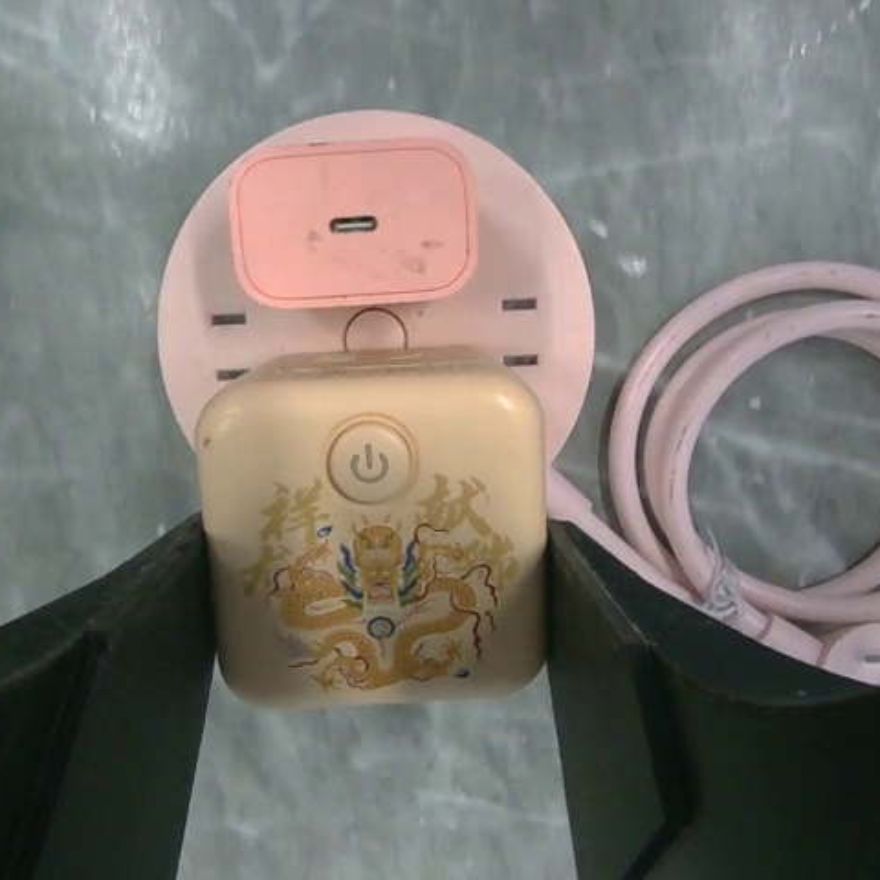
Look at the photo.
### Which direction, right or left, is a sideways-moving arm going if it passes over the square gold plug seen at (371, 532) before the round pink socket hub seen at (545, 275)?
Right

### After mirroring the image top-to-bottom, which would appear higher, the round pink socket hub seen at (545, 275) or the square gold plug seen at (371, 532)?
The square gold plug

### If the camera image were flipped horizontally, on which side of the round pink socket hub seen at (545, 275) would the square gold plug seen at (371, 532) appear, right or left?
Right

